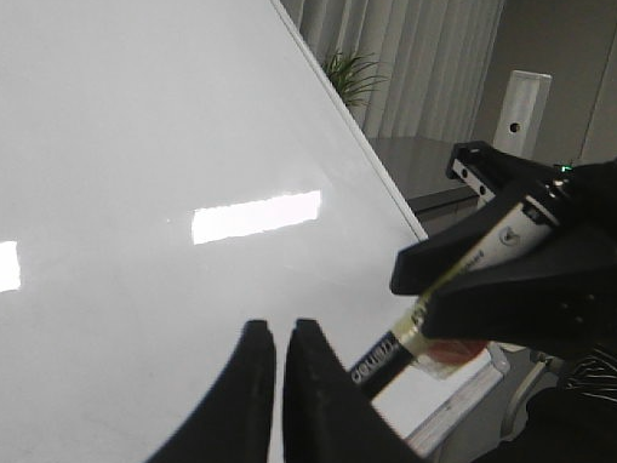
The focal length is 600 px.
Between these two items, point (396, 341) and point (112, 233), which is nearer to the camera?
point (396, 341)

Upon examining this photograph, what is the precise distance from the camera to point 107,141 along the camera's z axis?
398mm

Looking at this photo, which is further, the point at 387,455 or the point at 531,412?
the point at 531,412

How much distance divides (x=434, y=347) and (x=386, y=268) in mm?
333

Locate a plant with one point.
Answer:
(349,72)

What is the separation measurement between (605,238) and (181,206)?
0.271 m

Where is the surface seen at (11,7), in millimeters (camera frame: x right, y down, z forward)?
(-207, -156, 404)

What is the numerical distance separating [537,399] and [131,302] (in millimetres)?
965

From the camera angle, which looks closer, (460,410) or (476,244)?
(476,244)

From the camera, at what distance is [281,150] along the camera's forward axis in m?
0.551

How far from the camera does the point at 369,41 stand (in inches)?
99.67

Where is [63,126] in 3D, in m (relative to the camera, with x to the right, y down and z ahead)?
(-0.158, -0.067, 0.377)

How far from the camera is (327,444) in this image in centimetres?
7.5

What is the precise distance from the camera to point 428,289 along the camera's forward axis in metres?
0.235

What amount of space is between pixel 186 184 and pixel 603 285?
29.0 centimetres

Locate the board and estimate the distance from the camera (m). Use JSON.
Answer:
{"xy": [78, 108], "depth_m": 0.396}

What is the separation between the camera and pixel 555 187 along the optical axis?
0.255 metres

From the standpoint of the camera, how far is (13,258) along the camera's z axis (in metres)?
0.309

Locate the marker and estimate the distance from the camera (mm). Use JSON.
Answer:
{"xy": [381, 356], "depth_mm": 231}

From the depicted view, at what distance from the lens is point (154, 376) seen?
33.3 centimetres
